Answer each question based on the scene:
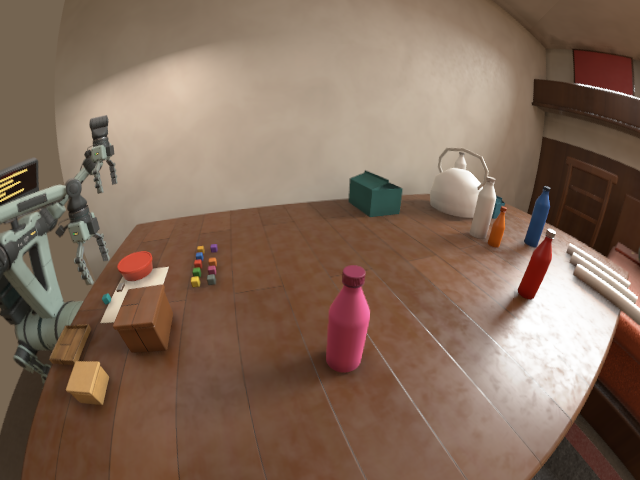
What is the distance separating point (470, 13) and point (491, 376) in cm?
251.0

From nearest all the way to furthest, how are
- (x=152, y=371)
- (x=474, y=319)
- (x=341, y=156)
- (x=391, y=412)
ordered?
(x=391, y=412), (x=152, y=371), (x=474, y=319), (x=341, y=156)

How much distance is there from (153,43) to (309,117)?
1015 mm

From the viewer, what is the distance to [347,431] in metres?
0.325

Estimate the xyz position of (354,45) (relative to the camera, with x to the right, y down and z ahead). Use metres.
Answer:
(0.207, -1.165, 1.174)

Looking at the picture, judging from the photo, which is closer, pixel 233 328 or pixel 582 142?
pixel 233 328

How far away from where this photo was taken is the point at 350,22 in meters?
1.094

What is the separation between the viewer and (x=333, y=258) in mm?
827

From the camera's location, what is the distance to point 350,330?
1.238 feet

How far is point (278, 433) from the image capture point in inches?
12.55

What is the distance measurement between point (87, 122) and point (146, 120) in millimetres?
403

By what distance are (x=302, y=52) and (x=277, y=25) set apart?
221mm

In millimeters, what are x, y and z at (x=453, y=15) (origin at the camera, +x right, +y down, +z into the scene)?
(1047, -1761, 1193)

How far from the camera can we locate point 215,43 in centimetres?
95.0

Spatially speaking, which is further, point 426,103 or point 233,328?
point 426,103

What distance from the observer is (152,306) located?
0.441 meters

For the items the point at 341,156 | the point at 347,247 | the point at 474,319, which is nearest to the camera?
the point at 474,319

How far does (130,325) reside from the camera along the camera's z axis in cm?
38.6

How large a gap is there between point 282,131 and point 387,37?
0.948 m

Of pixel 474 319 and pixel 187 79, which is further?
pixel 187 79

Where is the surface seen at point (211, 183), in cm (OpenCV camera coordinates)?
(-61.0, -31.7, 129.3)

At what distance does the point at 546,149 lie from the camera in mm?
2106

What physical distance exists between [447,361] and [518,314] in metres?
0.320
